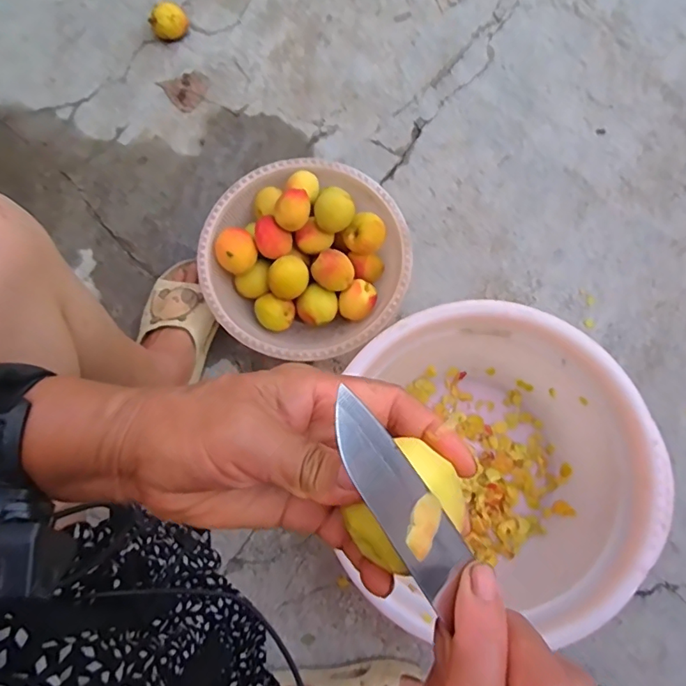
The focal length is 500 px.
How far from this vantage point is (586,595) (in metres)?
0.529

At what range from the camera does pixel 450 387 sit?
2.267 ft

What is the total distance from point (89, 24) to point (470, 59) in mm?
629

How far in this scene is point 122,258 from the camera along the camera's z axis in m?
0.739

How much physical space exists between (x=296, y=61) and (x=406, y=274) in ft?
1.435

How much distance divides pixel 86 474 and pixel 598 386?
0.557 m

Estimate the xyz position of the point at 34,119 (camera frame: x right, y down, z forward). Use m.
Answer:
(-0.486, -0.351, 0.781)

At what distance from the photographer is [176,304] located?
2.183ft

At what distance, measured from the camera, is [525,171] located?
0.763 metres

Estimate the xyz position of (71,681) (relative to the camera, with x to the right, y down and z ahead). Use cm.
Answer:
(-18.3, 22.8, 33.4)

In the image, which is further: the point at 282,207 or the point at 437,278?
the point at 437,278

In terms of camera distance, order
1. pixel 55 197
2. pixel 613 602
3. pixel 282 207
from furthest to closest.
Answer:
pixel 55 197 → pixel 282 207 → pixel 613 602

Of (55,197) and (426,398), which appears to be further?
(55,197)

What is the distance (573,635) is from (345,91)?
794 millimetres

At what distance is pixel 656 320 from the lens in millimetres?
714

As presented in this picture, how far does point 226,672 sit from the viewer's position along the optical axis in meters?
0.510

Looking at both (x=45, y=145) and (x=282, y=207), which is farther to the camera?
(x=45, y=145)

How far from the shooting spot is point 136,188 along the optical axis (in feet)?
2.512

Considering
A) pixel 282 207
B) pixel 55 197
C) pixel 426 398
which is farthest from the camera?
pixel 55 197

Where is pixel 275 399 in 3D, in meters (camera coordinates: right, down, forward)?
(-0.030, 0.025, 0.219)

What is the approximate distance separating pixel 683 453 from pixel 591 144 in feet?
1.562

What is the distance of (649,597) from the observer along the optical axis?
639 millimetres

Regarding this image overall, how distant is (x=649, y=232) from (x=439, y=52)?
43.9 centimetres
